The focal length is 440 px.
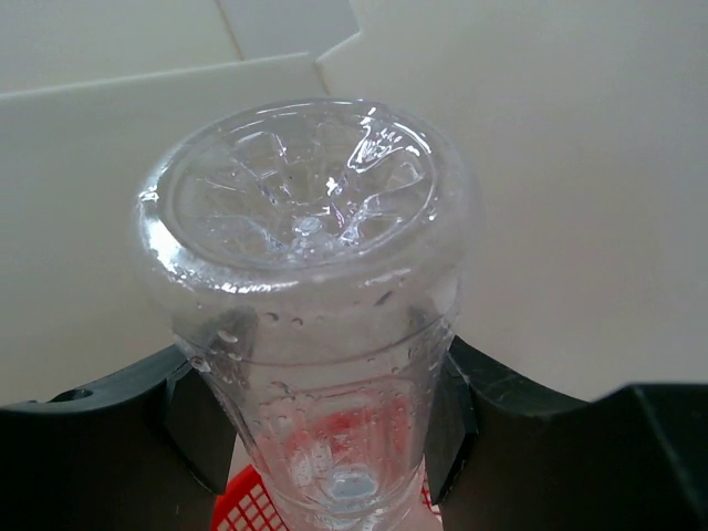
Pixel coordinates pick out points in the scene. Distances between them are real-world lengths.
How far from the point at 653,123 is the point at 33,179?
517 millimetres

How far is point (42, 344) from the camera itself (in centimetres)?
30.1

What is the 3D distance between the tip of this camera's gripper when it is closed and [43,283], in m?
0.263

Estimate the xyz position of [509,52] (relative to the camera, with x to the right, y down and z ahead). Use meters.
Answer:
(0.164, -0.218, 0.432)

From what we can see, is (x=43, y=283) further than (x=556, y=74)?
No

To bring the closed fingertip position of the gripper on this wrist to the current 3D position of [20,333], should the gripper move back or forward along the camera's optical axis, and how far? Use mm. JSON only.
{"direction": "forward", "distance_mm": 143}

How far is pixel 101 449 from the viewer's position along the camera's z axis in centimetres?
6.1

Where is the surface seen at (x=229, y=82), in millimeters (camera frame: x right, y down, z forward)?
(-124, -200, 462)

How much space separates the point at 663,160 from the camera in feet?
1.303

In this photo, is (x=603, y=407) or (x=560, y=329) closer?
(x=603, y=407)

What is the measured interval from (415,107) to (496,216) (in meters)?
0.160

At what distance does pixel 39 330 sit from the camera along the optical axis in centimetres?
30.0

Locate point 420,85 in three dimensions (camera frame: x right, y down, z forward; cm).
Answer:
(8.6, -21.2, 49.7)

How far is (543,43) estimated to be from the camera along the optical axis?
1.353 ft

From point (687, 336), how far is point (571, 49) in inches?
12.39

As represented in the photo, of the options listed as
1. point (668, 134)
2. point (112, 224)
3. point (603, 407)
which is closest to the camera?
point (603, 407)

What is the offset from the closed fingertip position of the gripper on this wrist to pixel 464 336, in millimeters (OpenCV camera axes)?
(171, 77, 459)

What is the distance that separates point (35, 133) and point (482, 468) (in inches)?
15.05

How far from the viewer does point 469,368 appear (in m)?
0.091

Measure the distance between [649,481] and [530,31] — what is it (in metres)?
0.479

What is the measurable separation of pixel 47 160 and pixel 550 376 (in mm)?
586

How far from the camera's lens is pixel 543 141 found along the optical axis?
448mm

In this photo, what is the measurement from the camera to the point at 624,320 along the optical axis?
47.7cm

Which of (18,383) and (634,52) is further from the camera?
(634,52)

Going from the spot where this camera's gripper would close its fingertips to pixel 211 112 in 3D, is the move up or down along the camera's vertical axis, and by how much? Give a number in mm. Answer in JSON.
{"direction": "up", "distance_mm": 177}

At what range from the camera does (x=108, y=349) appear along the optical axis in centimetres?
33.1

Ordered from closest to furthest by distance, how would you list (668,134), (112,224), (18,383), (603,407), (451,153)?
(603,407), (18,383), (112,224), (668,134), (451,153)
